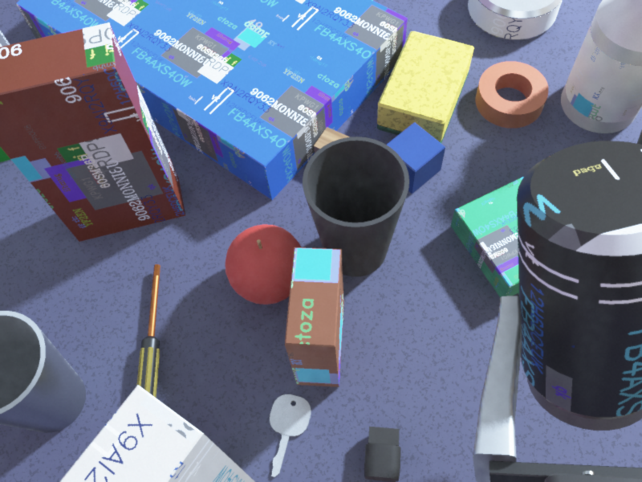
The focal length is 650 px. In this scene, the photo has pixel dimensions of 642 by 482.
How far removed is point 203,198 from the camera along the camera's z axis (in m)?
0.551

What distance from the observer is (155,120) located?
589mm

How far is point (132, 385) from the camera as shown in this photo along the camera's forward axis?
1.573 feet

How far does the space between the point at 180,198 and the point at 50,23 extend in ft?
0.694

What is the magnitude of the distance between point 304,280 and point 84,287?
0.210m

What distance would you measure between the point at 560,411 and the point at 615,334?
8.0 cm

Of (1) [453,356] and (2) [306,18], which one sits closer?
(1) [453,356]

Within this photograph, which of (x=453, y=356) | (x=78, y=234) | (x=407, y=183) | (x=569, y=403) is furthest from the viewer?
(x=78, y=234)

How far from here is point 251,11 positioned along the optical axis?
579 mm

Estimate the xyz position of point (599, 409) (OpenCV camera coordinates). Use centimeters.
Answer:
(14.2, 8.6, 33.0)

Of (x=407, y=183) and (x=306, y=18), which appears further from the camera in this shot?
(x=306, y=18)

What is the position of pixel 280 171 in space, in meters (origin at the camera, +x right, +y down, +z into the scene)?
(-0.033, -0.057, 0.529)

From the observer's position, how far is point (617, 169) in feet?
0.942

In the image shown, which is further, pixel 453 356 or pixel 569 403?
pixel 453 356

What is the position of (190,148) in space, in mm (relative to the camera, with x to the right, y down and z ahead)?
(-116, -82, 576)

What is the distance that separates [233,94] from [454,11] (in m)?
0.249

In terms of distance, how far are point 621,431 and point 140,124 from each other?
1.278ft

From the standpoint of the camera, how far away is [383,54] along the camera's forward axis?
1.863 ft

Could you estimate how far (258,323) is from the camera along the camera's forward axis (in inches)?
19.56

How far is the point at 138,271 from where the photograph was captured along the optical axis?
1.715ft

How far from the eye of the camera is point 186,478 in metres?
0.303

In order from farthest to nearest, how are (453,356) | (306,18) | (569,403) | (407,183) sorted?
(306,18), (453,356), (407,183), (569,403)

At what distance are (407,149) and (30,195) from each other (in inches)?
12.83
